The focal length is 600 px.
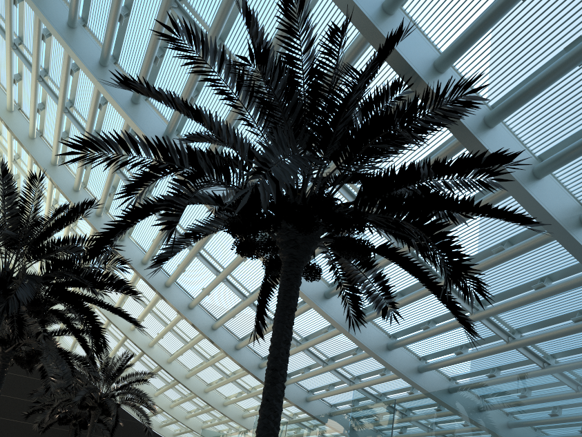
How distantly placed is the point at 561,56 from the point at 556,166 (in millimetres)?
1321

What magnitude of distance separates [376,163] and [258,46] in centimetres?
207

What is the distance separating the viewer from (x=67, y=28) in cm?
1322

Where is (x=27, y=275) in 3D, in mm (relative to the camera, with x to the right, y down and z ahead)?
(-4348, 940, 9949)

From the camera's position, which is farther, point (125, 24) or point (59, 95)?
point (59, 95)

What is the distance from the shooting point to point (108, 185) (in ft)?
54.1

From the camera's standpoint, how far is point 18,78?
1734cm

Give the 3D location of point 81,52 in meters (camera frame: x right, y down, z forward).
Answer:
(-4.26, -3.29, 13.13)

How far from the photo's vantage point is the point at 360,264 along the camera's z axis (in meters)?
8.11

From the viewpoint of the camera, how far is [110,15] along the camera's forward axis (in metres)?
12.0

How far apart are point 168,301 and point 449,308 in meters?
12.2

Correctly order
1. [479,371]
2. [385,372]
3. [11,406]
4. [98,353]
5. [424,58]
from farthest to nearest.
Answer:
[11,406] > [385,372] > [479,371] > [98,353] > [424,58]

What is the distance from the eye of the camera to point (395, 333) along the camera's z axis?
13.7 m

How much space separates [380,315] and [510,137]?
541cm

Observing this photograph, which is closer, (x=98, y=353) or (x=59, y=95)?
(x=98, y=353)

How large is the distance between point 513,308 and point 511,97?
407 cm

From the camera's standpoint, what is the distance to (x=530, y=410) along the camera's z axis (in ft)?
14.5

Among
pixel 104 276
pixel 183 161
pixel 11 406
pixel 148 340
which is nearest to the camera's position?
pixel 183 161

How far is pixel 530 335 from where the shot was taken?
35.4 feet

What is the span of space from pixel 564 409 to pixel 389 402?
2.23m

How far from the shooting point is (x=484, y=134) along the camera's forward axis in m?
8.14

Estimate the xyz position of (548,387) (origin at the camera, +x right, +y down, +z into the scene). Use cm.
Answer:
(193, 125, 434)

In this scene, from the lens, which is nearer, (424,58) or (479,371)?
(424,58)
